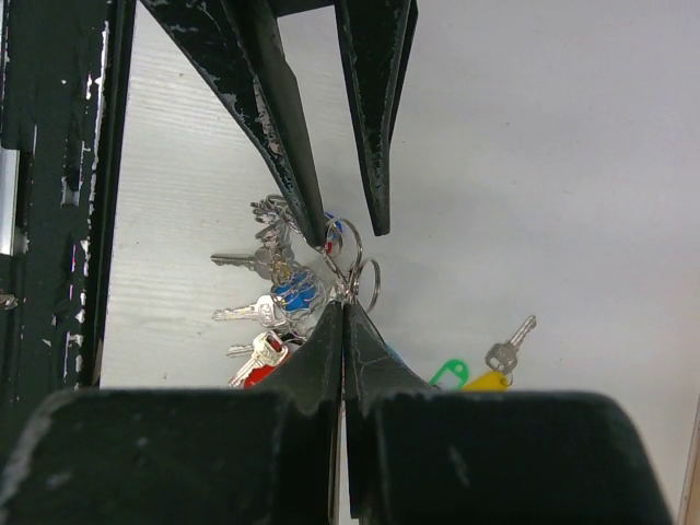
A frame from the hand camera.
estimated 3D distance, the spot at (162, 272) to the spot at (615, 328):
35.0 cm
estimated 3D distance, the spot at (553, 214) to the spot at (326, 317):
26.2 cm
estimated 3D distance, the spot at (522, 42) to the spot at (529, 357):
23.7 cm
